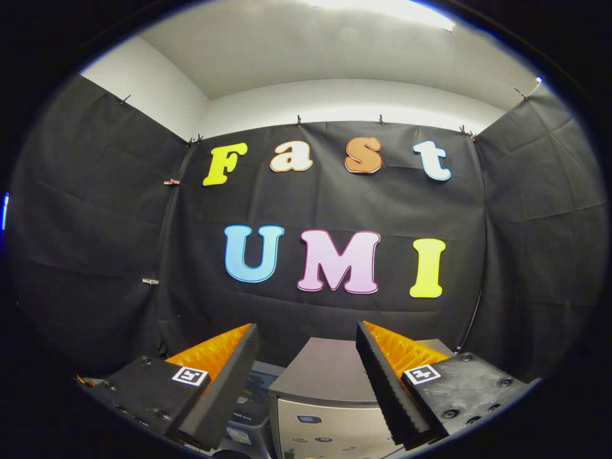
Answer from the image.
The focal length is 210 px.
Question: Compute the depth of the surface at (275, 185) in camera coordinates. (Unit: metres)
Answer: Roughly 1.07m.

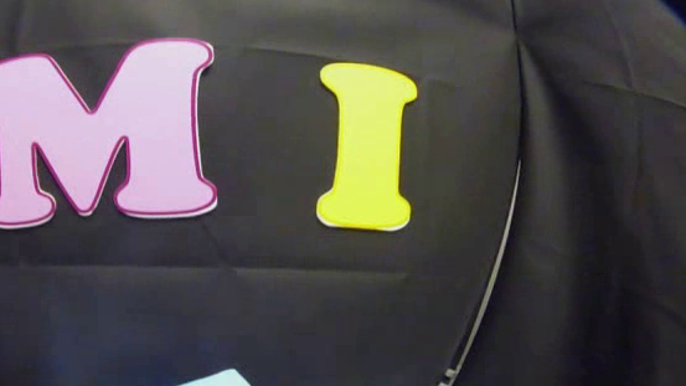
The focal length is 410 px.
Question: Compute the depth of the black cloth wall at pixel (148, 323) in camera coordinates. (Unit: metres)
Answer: Roughly 0.53m.

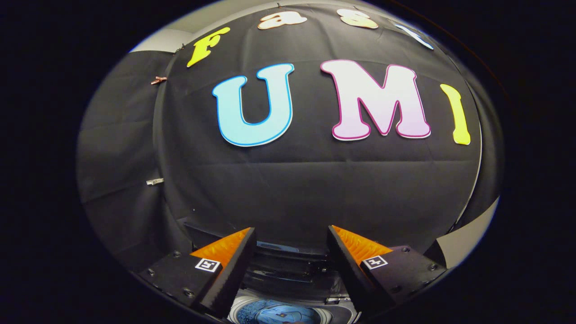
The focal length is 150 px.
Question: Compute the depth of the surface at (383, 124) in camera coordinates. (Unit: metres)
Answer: Roughly 0.36m.

